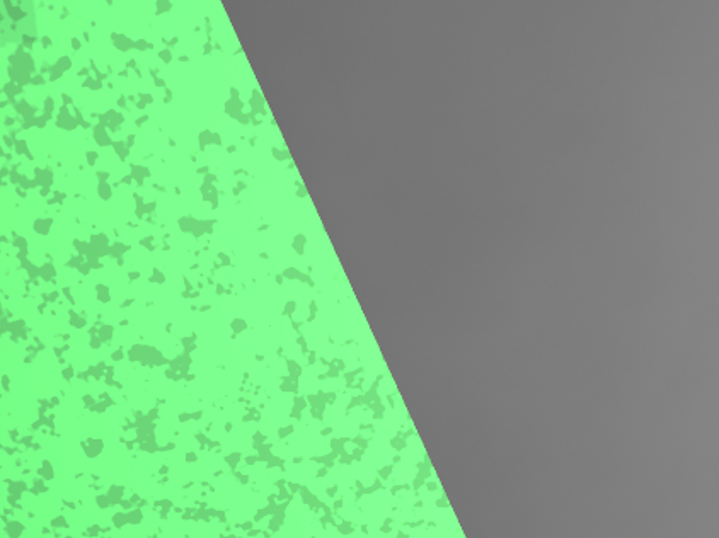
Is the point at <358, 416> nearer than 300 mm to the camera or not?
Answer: yes
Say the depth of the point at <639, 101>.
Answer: around 180 mm
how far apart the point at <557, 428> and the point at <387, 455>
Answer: around 48 mm
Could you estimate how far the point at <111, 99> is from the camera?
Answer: around 172 mm
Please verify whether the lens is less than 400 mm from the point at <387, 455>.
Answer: yes
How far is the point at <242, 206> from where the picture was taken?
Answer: around 179 mm
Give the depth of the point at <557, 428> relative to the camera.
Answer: around 196 mm
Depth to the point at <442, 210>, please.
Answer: around 183 mm
